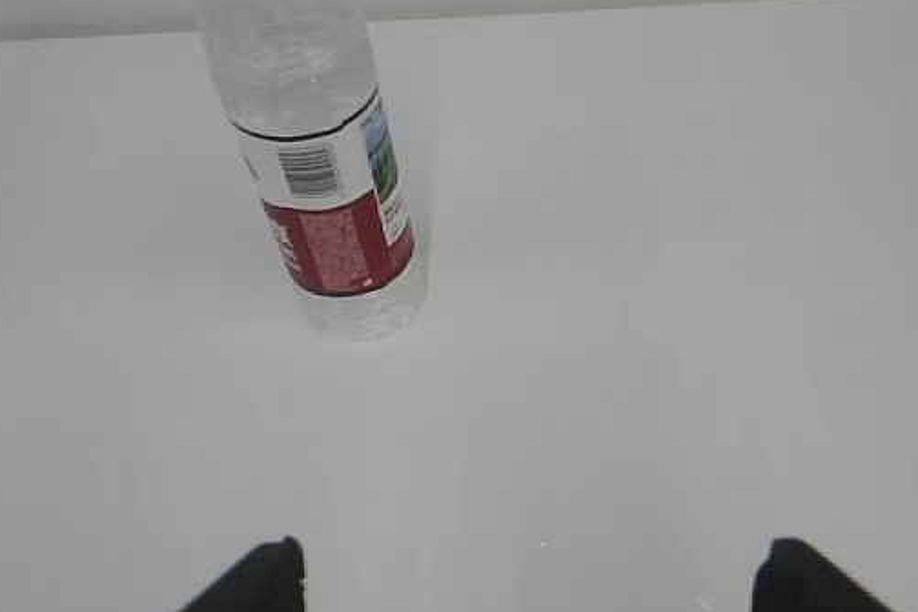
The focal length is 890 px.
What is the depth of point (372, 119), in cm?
36.1
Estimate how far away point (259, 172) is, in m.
0.367
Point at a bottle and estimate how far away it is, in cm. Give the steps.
Location: (285, 42)
Endpoints: (250, 169), (389, 131)
Apparent span = √((389 - 250)² + (169 - 131)²) = 144 px
Real span ≈ 5.8 cm
Distance = focal length × real span / apparent span = 890 × 5.8 / 144 = 35.8 cm
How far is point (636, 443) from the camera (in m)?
0.393
